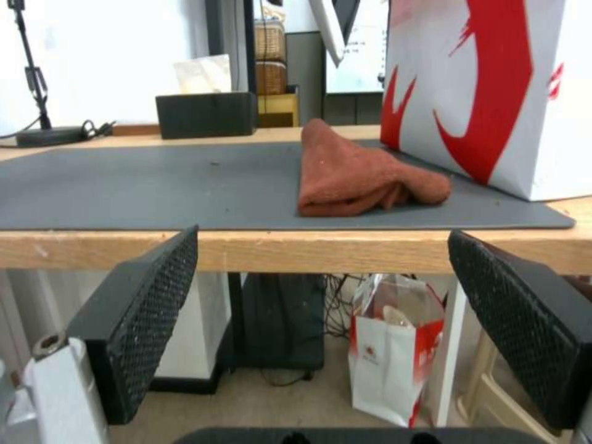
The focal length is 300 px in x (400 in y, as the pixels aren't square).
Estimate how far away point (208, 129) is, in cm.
75.7
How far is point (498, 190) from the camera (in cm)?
30.3
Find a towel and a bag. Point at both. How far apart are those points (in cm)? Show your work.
Towel: at (348, 179), depth ≈ 25.2 cm
Bag: at (398, 319), depth ≈ 106.1 cm
Offset in the image plane ≈ 41.4 cm
Depth offset = 106.1 − 25.2 = 80.9 cm
Straight-line distance = √(offset in the image plane² + depth offset²) = √(41.4² + 80.9²) = 90.9 cm
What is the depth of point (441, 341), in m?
1.033
